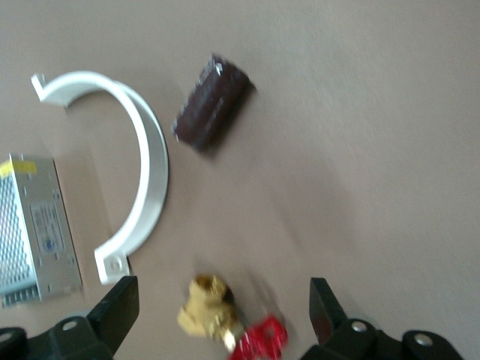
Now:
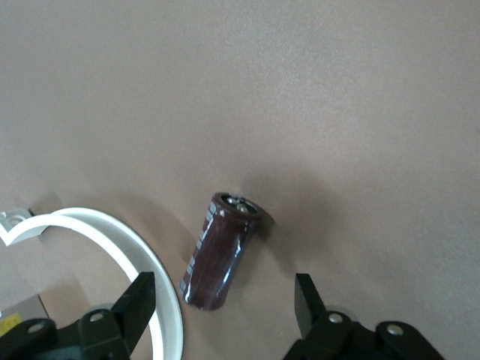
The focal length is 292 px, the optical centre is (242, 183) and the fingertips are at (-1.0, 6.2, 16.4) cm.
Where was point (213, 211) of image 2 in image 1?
[209, 61]
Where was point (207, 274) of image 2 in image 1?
[196, 112]
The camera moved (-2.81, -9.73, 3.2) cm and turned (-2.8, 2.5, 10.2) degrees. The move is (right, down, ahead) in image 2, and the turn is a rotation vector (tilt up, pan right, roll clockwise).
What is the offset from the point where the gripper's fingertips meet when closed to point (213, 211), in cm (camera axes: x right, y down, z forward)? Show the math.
Same point in image 1: (209, 61)
Lens distortion: small
Corrected for the turn = (209, 61) rotated by (2.8, -2.5, -10.2) degrees = (172, 52)
Disparity in y = 52 − 211 = -159 px
Pixels from centre = 52 − 183 = -131 px
Depth = (focal length × move down − pixels from centre × move ahead) ÷ disparity = (292 × (-9.73) − (-131) × 3.2) ÷ (-159) = (-2841.16 − (-419.2)) ÷ (-159) = -2421.96 ÷ (-159) = 15.2 cm
Right of the camera = (x − centre x) × depth ÷ focal length = (213 − 242) × 15.2 ÷ 292 = -1.5 cm
Down from the camera = (y − centre y) × depth ÷ focal length = (211 − 183) × 15.2 ÷ 292 = 1.5 cm
From the fingertips = (right, down, depth) − fingertips = (-1.5, 1.5, 15.2) − (-1.0, 6.2, 16.4) = (-0.5, -4.7, -1.2) cm
Would the fingertips close on that exact spot? no
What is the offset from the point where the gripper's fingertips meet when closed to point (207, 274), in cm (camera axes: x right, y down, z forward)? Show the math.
Same point in image 1: (196, 112)
Lens distortion: small
Corrected for the turn = (196, 112) rotated by (2.8, -2.5, -10.2) degrees = (169, 107)
Disparity in y = 107 − 274 = -167 px
Pixels from centre = 107 − 183 = -76 px
Depth = (focal length × move down − pixels from centre × move ahead) ÷ disparity = (292 × (-9.73) − (-76) × 3.2) ÷ (-167) = (-2841.16 − (-243.2)) ÷ (-167) = -2597.96 ÷ (-167) = 15.6 cm
Right of the camera = (x − centre x) × depth ÷ focal length = (207 − 242) × 15.6 ÷ 292 = -1.9 cm
Down from the camera = (y − centre y) × depth ÷ focal length = (274 − 183) × 15.6 ÷ 292 = 4.9 cm
From the fingertips = (right, down, depth) − fingertips = (-1.9, 4.9, 15.6) − (-1.0, 6.2, 16.4) = (-0.9, -1.3, -0.8) cm
Would the fingertips close on that exact spot? maybe
